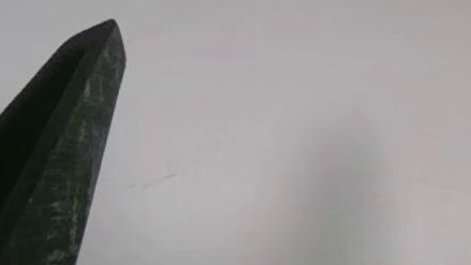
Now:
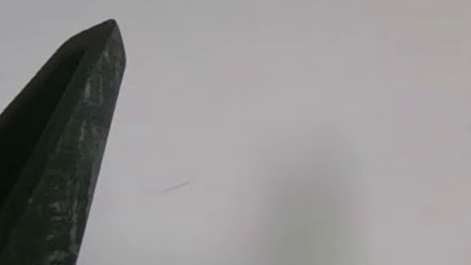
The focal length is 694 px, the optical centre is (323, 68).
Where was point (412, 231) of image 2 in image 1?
[412, 224]
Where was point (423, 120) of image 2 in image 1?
[423, 105]
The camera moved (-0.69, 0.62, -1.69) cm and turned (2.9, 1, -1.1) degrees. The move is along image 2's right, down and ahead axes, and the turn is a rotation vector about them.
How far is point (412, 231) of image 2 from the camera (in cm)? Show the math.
In image 1: (412, 224)
Lens distortion: small
Without the rotation = (412, 224) rotated by (-2.9, -1, 1.1) degrees = (397, 263)
Parallax in y = 263 - 231 = 32 px
Pixels from centre = 263 - 68 = 195 px
Depth = (focal length * move down - pixels from centre * move ahead) / parallax = (694 * 0.62 - 195 * (-1.69)) / 32 = (430.28 - (-329.55)) / 32 = 759.83 / 32 = 23.7 cm
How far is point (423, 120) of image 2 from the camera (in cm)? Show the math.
In image 1: (423, 105)
Lens distortion: small
Without the rotation = (423, 105) rotated by (-2.9, -1, 1.1) degrees = (410, 142)
Parallax in y = 142 - 120 = 22 px
Pixels from centre = 142 - 68 = 74 px
Depth = (focal length * move down - pixels from centre * move ahead) / parallax = (694 * 0.62 - 74 * (-1.69)) / 22 = (430.28 - (-125.06)) / 22 = 555.34 / 22 = 25.2 cm
